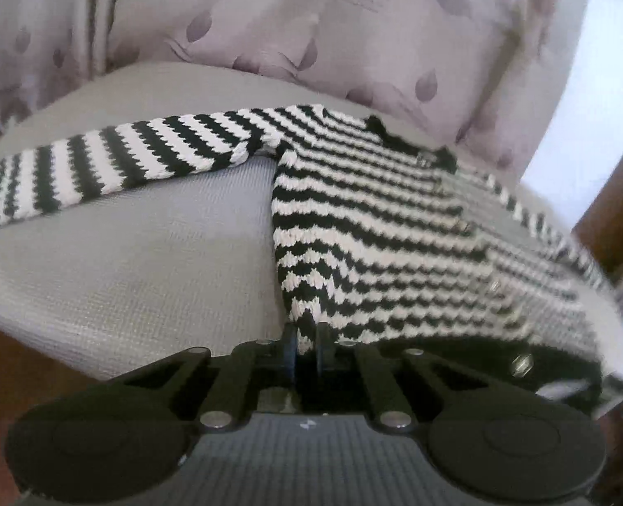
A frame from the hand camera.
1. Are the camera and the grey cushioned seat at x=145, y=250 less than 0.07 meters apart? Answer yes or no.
no
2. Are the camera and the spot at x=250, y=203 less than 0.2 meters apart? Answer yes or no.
no
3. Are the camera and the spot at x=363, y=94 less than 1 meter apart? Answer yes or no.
yes
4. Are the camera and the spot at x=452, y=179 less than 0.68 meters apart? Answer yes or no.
yes
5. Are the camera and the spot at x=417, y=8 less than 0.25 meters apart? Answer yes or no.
no
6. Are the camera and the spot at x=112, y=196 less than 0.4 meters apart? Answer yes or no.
yes
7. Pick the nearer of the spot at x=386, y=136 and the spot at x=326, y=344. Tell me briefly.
The spot at x=326, y=344, by the look of it.
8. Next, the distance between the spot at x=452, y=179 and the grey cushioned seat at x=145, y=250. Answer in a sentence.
They're about 0.426 meters apart.
